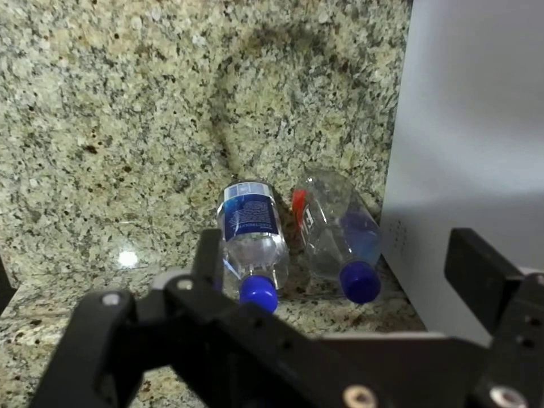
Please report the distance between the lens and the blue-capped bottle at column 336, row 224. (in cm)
37.0 cm

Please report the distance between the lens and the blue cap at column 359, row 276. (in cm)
32.8 cm

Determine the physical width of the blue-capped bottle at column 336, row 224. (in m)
0.067 m

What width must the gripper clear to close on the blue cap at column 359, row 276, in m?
0.030 m

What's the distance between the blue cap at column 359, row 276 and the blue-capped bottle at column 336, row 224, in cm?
5.8 cm

